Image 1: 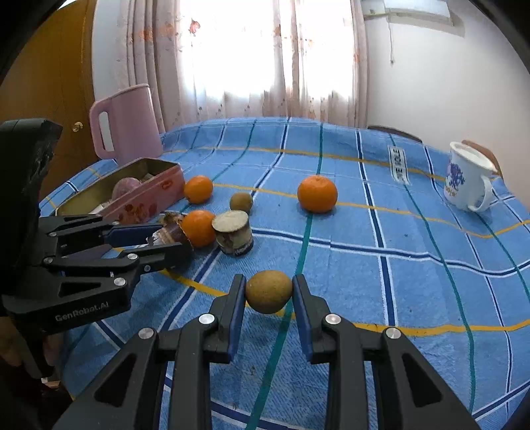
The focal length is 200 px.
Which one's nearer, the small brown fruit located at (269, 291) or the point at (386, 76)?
The small brown fruit located at (269, 291).
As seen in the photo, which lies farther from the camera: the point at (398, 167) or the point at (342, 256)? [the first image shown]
The point at (398, 167).
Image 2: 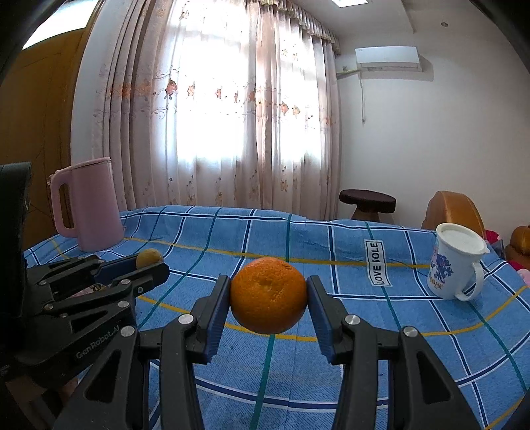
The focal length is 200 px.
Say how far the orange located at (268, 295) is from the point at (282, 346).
0.121 m.
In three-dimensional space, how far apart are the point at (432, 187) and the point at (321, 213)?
1.368 m.
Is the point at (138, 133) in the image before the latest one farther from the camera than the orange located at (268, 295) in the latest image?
Yes.
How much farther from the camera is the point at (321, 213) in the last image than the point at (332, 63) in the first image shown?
0.848 m.
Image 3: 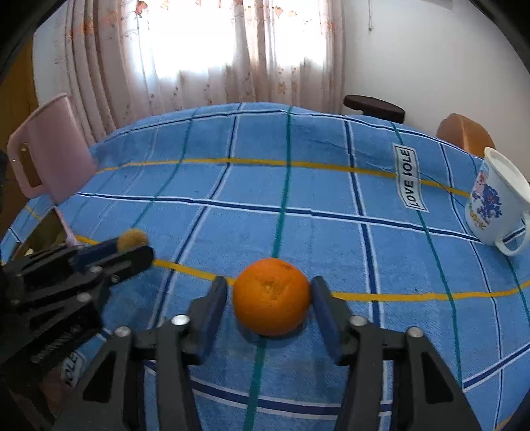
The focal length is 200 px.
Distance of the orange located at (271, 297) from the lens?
0.099 m.
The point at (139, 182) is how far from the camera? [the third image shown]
0.251 m.
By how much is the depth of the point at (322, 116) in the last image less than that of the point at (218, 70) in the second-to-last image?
0.791 m.
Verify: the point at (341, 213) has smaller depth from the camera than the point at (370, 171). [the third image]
Yes.
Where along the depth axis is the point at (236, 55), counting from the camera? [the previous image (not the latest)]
1.045 m.
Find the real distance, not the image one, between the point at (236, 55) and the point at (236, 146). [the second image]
0.722 m.
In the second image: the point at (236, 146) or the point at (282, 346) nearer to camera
The point at (282, 346).
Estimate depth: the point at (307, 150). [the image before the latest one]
1.926 m.
